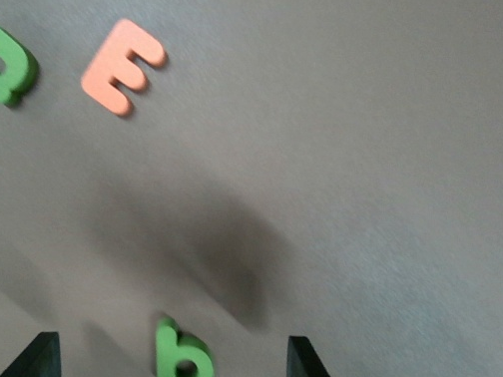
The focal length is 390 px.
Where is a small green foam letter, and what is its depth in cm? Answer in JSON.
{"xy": [181, 352], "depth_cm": 16.3}
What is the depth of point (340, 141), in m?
0.152
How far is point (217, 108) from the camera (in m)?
0.152
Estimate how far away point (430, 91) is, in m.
0.147
